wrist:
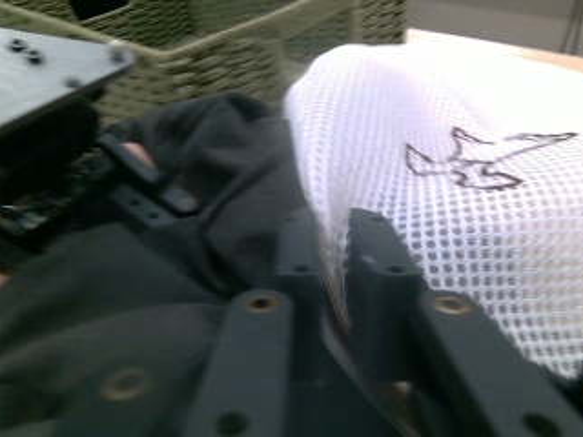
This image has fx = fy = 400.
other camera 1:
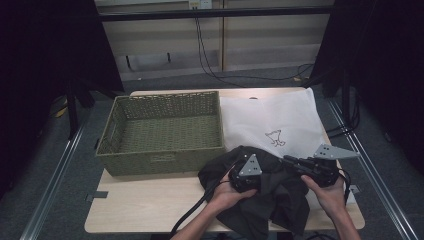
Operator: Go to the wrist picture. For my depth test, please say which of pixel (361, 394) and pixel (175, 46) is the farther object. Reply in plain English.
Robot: The more distant is pixel (175, 46).
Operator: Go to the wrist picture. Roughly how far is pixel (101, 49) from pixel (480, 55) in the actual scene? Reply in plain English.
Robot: roughly 43 cm
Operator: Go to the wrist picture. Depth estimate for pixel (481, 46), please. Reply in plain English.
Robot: Looks like 46 cm.
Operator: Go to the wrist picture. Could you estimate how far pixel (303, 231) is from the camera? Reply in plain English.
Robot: Looks like 9 cm.
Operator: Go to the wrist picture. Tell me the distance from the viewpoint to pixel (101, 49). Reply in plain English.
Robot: The camera is 13 cm from pixel (101, 49).
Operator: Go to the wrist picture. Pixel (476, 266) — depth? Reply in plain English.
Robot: Estimated at 10 cm.
